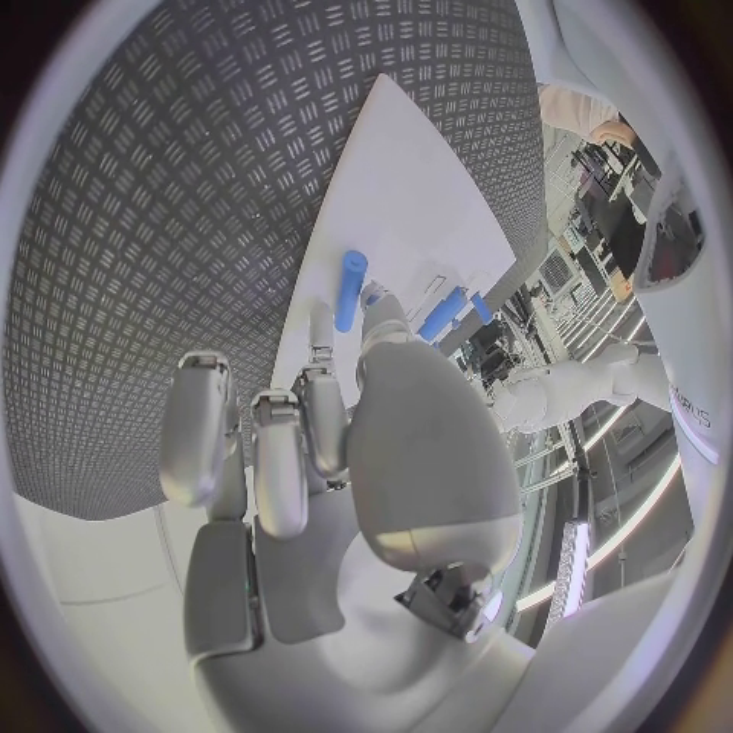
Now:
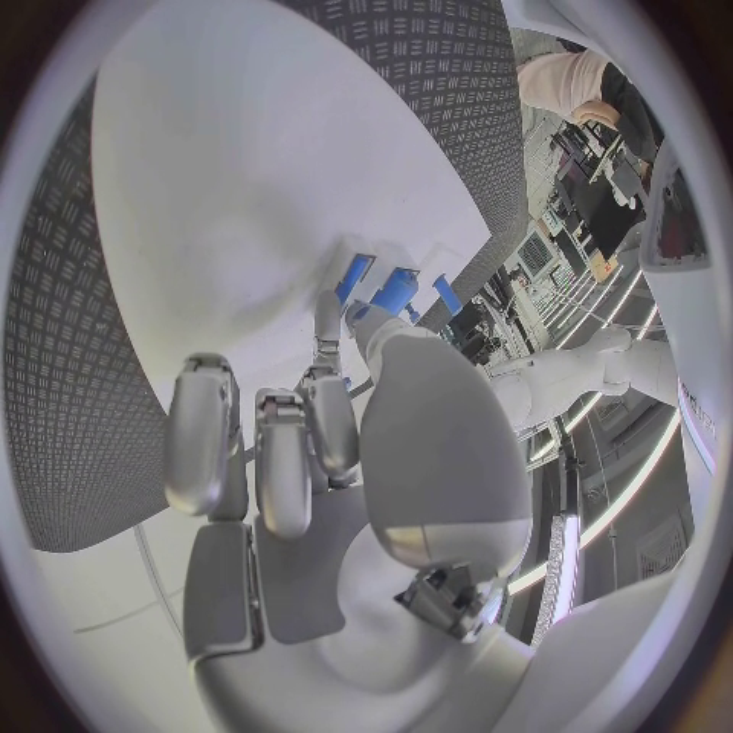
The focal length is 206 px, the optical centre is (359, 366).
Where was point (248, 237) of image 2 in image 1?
[383, 255]
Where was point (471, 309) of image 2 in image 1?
[492, 324]
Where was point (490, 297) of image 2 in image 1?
[512, 312]
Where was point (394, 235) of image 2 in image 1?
[453, 262]
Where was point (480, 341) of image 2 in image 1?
[499, 356]
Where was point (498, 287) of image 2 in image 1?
[519, 304]
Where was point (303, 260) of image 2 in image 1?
[403, 274]
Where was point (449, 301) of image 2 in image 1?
[483, 313]
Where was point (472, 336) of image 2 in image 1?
[492, 351]
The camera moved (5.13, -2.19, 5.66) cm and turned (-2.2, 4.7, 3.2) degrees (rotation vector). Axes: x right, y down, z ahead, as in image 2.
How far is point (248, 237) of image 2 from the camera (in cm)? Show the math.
Match in image 1: (383, 255)
Lens distortion: too large to triangulate
Depth ≈ 7.6 cm
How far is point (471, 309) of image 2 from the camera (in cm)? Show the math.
Match in image 1: (492, 324)
Lens distortion: too large to triangulate
Depth ≈ 154.4 cm
